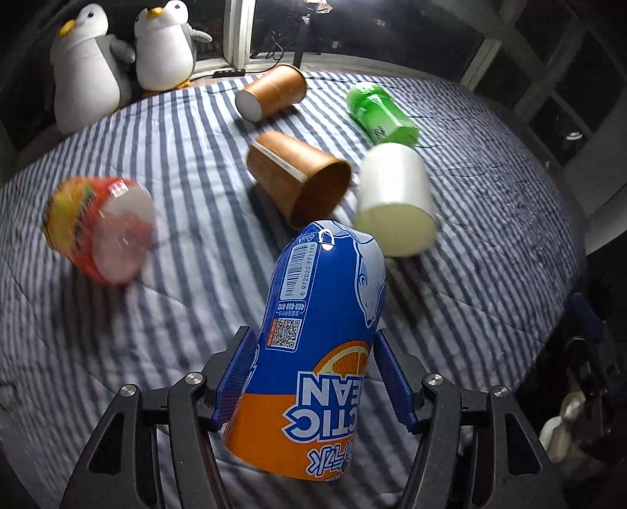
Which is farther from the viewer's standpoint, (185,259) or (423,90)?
(423,90)

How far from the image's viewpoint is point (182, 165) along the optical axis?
0.770 feet

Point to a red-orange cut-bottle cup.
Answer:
(97, 226)

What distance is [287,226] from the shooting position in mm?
225

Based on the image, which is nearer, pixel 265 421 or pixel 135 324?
pixel 265 421

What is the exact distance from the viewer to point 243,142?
26.5 cm

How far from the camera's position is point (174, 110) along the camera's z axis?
0.909 feet

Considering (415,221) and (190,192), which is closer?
(415,221)

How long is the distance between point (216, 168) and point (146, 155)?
11.3cm

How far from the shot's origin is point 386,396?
17.6cm

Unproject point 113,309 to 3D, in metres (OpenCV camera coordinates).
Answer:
(-0.181, 0.039, 0.158)

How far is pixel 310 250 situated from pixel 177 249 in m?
0.147

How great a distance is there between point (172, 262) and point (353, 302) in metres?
0.169

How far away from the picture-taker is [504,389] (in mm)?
59

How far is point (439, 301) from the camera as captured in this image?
0.730 feet

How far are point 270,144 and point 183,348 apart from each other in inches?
7.45

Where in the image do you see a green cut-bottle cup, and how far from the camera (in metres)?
[379,111], 0.270 metres

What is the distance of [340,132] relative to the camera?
306 mm

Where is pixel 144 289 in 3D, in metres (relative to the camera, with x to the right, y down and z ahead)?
(-0.150, 0.020, 0.173)
